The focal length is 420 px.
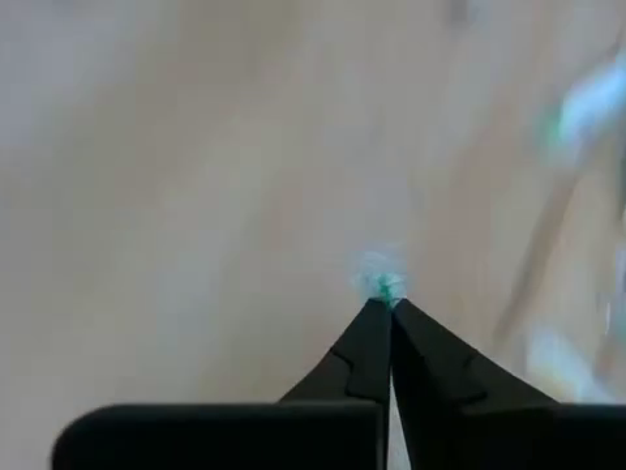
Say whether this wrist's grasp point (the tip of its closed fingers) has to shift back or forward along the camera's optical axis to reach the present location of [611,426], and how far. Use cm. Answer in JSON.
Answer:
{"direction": "back", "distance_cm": 7.5}

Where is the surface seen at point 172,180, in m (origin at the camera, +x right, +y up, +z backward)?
(-0.053, 0.021, -0.165)

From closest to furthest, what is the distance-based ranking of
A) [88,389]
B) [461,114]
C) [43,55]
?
[88,389], [43,55], [461,114]

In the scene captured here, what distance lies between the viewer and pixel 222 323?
155 millimetres

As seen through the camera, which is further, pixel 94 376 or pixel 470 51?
pixel 470 51

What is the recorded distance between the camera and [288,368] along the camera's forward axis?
0.15m

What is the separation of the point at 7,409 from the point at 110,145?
94 mm

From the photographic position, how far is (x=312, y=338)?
0.522 ft

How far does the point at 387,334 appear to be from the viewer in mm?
81

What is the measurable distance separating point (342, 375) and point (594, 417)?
39mm

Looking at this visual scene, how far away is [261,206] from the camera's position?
0.553ft

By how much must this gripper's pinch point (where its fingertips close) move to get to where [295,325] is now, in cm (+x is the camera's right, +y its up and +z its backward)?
(-2.6, -1.4, -5.1)

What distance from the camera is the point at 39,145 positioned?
6.31 inches

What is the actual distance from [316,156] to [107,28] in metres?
0.10

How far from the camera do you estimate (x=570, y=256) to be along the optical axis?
18.7 centimetres

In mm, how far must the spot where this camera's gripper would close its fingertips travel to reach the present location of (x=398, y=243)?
70

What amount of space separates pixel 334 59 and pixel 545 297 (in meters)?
0.14

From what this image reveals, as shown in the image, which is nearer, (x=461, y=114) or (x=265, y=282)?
(x=265, y=282)

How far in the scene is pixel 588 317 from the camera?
0.18 m

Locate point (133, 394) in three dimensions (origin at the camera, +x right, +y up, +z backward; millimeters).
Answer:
(-60, -53, -145)

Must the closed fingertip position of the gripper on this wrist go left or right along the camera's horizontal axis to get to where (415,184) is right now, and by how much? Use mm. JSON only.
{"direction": "right", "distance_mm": 26}

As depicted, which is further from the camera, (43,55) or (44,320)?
(43,55)

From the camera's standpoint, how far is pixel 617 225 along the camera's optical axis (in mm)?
196

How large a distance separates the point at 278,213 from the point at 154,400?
0.259ft

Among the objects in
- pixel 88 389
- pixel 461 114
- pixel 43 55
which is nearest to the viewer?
pixel 88 389

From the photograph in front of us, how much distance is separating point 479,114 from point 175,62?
0.14 meters

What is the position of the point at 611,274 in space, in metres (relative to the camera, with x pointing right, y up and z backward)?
(0.141, -0.019, -0.188)
